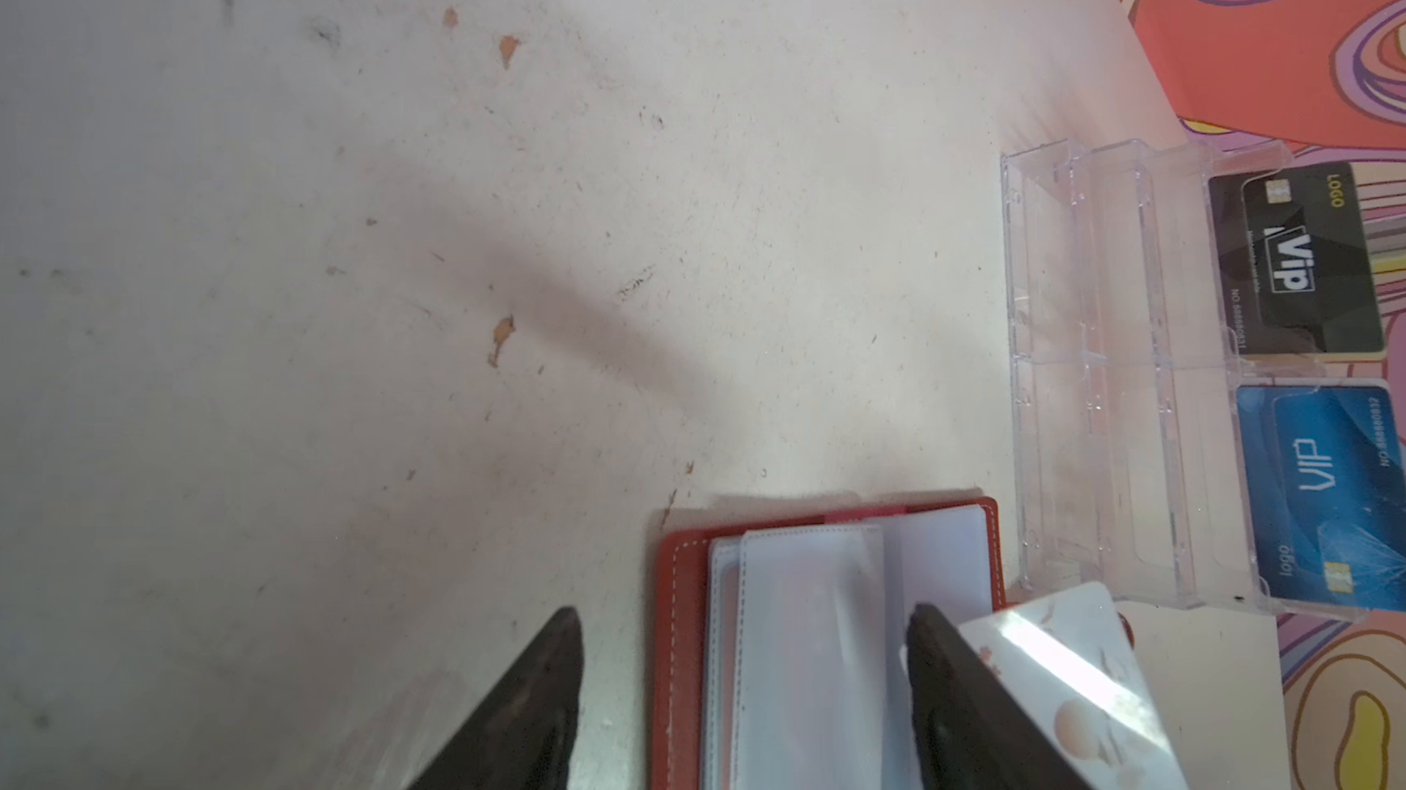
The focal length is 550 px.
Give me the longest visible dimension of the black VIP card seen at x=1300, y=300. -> 8.3 centimeters.
